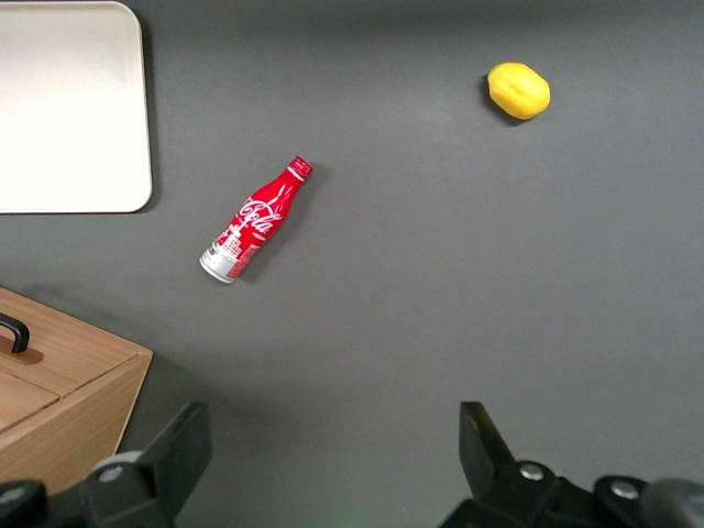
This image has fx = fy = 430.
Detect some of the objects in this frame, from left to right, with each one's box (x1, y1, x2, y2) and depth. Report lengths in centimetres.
- white tray: [0, 2, 152, 213], 57.0 cm
- wooden box: [0, 288, 152, 494], 42.4 cm
- red Coca-Cola bottle: [200, 157, 312, 283], 52.5 cm
- yellow lemon: [487, 62, 550, 120], 51.4 cm

